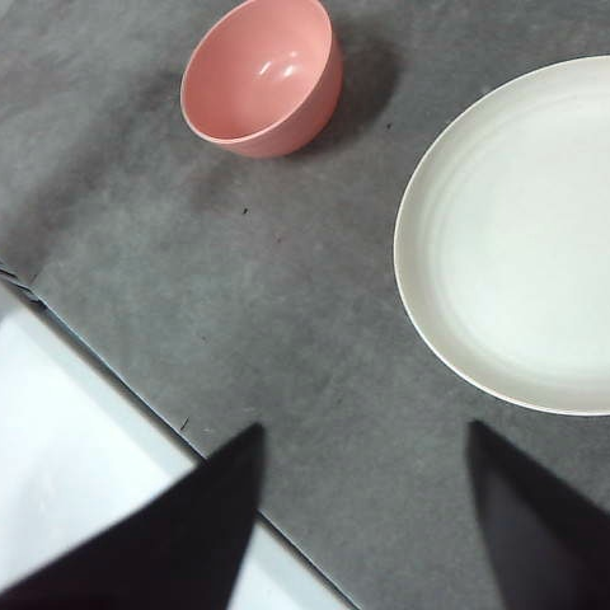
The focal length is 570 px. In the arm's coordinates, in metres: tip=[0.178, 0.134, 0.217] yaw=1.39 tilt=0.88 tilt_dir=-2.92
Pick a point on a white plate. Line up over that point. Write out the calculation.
White plate: at (577, 225)
Where the gripper would land: (531, 509)
Error right in the image ~ 0.043 m
Error up in the image ~ 0.149 m
Image right, in the arm's axes = (cos(yaw), sin(yaw)) = (cos(1.39), sin(1.39)) = (0.180, 0.984)
Image up, in the arm's axes = (-sin(yaw), cos(yaw)) = (-0.984, 0.180)
Move = error right * image right + error up * image up = 0.043 * (0.180, 0.984) + 0.149 * (-0.984, 0.180) = (-0.139, 0.069) m
Goal = tip + move = (0.178, 0.134) + (-0.139, 0.069) = (0.039, 0.203) m
Length of the move = sqrt((-0.139)**2 + 0.069**2) = 0.155 m
Lined up to begin with (within 0.02 m)? 0.155 >= 0.02, so no
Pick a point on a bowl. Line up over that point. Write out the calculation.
Bowl: at (261, 83)
Where the gripper would land: (531, 509)
Error right in the image ~ -0.168 m
Error up in the image ~ 0.318 m
Image right, in the arm's axes = (cos(yaw), sin(yaw)) = (cos(1.39), sin(1.39)) = (0.180, 0.984)
Image up, in the arm's axes = (-sin(yaw), cos(yaw)) = (-0.984, 0.180)
Move = error right * image right + error up * image up = -0.168 * (0.180, 0.984) + 0.318 * (-0.984, 0.180) = (-0.343, -0.108) m
Goal = tip + move = (0.178, 0.134) + (-0.343, -0.108) = (-0.165, 0.026) m
Length of the move = sqrt((-0.343)**2 + (-0.108)**2) = 0.360 m
Lined up to begin with (within 0.02 m)? 0.360 >= 0.02, so no
